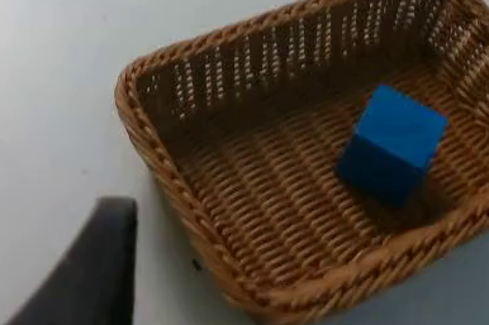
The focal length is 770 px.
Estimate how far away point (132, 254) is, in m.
0.099
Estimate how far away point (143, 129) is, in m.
0.451
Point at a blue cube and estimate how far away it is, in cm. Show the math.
Location: (388, 154)
Endpoints: (369, 193), (414, 102)
Span in the image = √((414 − 369)² + (193 − 102)²) = 102 px
Real span ≈ 6.5 cm
Depth = focal length × real span / span in the image = 770 × 6.5 / 102 = 49.1 cm
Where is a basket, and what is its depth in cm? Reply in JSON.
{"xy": [241, 113], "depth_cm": 53.5}
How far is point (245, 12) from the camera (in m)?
0.612
